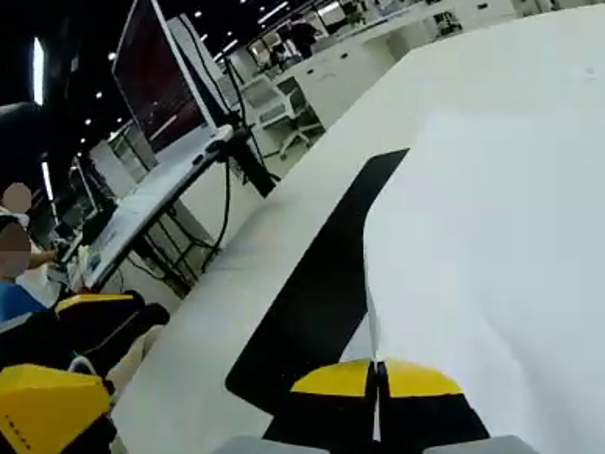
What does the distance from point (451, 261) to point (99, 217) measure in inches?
24.93

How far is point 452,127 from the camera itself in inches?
13.23

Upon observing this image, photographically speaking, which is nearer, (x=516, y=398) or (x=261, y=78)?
(x=516, y=398)

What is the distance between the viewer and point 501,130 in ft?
0.912

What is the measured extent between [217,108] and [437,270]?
0.441 meters

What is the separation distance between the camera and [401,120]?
46.4 cm

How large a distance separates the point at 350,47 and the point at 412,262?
103.36 inches

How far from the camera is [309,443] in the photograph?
0.200 feet

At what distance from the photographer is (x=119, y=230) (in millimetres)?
396

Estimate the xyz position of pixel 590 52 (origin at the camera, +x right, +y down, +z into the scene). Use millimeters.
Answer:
(423, -276, 304)

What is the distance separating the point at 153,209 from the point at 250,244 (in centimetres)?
13.5

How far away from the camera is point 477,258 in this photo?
190 mm

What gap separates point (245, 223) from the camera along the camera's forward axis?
0.497 m

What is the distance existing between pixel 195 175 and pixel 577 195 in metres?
0.383

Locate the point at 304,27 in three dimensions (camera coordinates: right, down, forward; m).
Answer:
(-0.099, -3.067, 4.445)

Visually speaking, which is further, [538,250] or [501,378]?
[538,250]

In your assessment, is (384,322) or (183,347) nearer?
(384,322)

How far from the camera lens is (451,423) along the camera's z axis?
0.062m

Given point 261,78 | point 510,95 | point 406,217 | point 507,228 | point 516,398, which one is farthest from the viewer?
point 261,78

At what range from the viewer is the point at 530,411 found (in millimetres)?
102

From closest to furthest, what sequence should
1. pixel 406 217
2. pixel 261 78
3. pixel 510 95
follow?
pixel 406 217
pixel 510 95
pixel 261 78

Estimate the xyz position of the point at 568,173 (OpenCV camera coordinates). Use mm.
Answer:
(194, -40, 183)

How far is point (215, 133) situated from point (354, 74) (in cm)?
228.8
